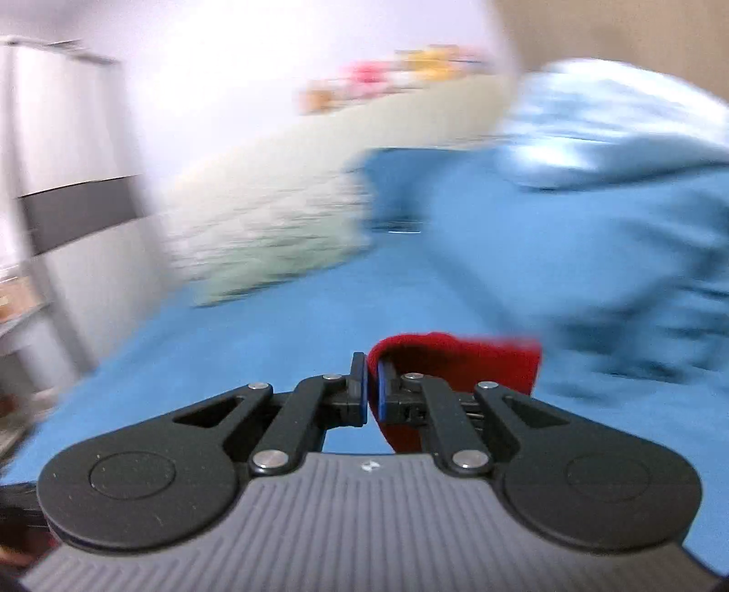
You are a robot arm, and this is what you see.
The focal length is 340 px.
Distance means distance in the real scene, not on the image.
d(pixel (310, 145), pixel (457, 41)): 3.0 feet
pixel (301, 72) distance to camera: 4.6 feet
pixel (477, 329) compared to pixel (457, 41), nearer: pixel (477, 329)
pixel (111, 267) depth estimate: 4.2 feet
